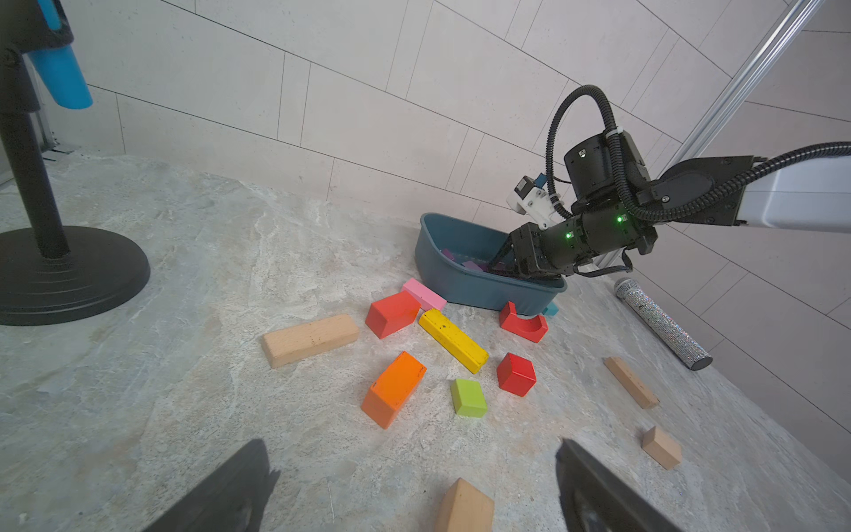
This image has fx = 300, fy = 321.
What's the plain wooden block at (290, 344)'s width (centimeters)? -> Something like 3.1 centimeters.
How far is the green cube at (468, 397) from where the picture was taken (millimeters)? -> Estimated at 309 millimeters.
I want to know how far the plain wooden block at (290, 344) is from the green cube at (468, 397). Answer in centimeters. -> Best guess: 18.4 centimeters.
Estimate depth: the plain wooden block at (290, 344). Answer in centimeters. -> The plain wooden block at (290, 344) sits about 28.1 centimeters away.
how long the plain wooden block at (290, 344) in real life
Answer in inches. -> 3.6 inches or so.
